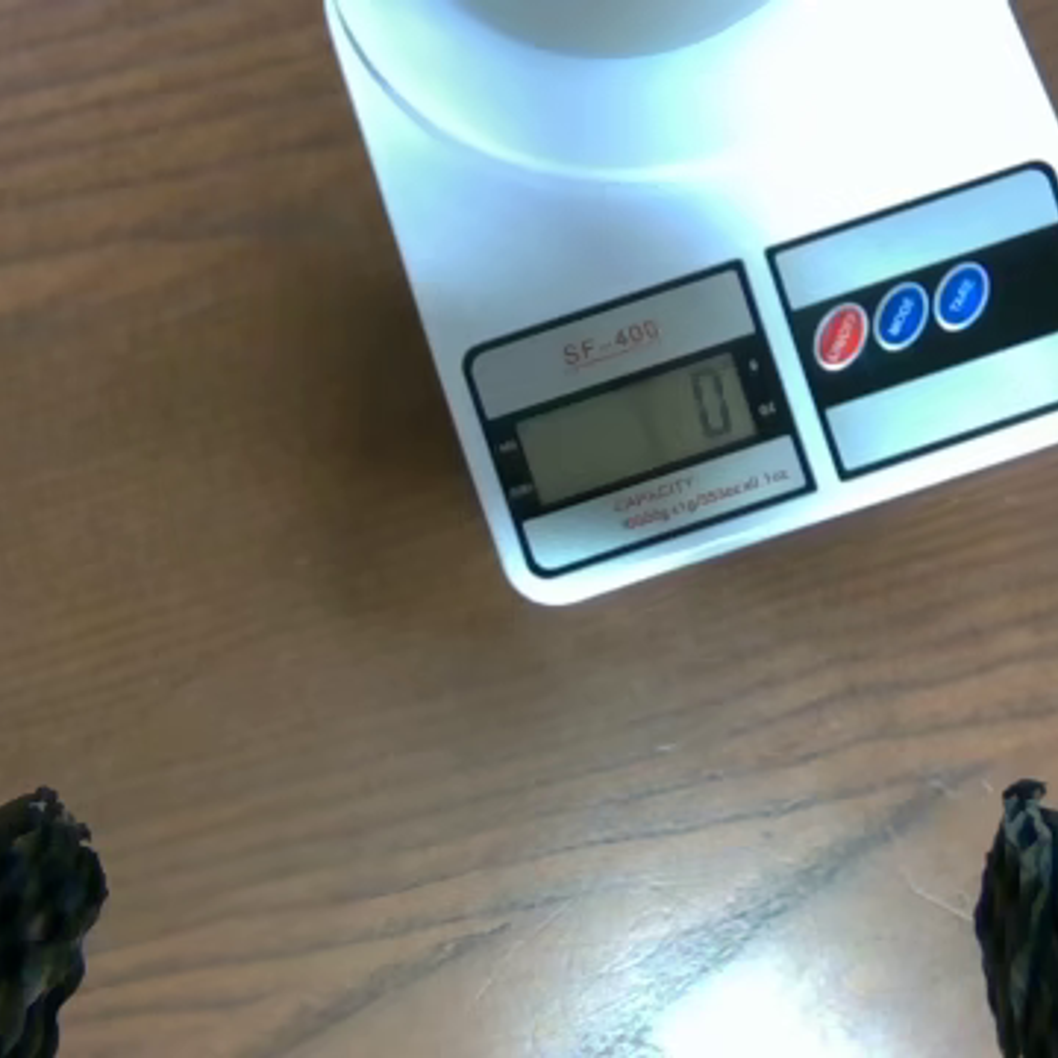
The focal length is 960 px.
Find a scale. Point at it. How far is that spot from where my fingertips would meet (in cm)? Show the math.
Where the fingertips would meet: at (533, 868), depth: about 9.5 cm
Scale: at (742, 210), depth: about 21.7 cm
Ahead = object depth - fingertip depth = 21.7 - 9.5 = 12.2 cm
Right of the fingertips: about 4.6 cm
Down from the fingertips: about -10.7 cm
Distance = sqrt(ahead^2 + right^2 + down^2) = sqrt(12.2^2 + 4.6^2 + (-10.7)^2) = 16.9 cm
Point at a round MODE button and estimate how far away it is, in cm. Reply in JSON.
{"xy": [962, 298], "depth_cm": 21.5}
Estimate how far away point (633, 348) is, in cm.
21.8
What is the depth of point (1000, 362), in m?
0.216
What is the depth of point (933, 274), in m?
0.216
